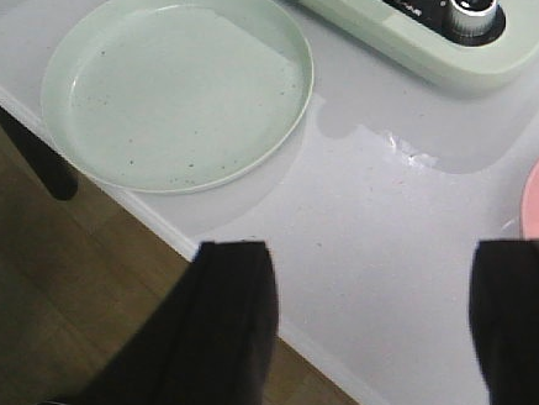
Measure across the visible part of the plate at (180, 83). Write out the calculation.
Real size: about 18.5 cm
Edge pixels: (42, 85), (311, 85)
Apparent size = 311 - 42 = 269 px
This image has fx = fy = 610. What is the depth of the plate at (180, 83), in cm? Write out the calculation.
Distance = focal length * real size / apparent size = 610 * 18.5 / 269 = 42.0 cm
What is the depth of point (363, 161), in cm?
41.9
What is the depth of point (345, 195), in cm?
40.4
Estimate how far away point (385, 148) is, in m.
0.42
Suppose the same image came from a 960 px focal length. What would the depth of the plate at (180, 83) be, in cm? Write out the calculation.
Distance = focal length * real size / apparent size = 960 * 18.5 / 269 = 66.0 cm
